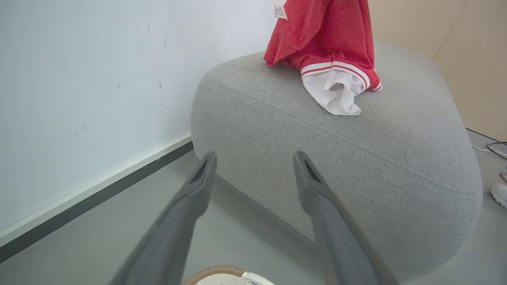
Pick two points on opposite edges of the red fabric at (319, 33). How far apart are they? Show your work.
Real span ~ 17.1 cm
Opposite edges: (277, 23), (373, 46)
Apparent span = sqrt((373 - 277)**2 + (46 - 23)**2) = 99 px
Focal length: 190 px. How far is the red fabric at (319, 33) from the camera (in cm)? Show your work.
Distance from the camera = focal length * real span / apparent span = 190 * 17.1 / 99 = 32.8 cm
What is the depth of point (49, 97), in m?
0.31
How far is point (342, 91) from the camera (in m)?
0.30
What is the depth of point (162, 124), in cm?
52.9
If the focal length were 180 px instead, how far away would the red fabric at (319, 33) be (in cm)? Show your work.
Distance from the camera = focal length * real span / apparent span = 180 * 17.1 / 99 = 31.1 cm
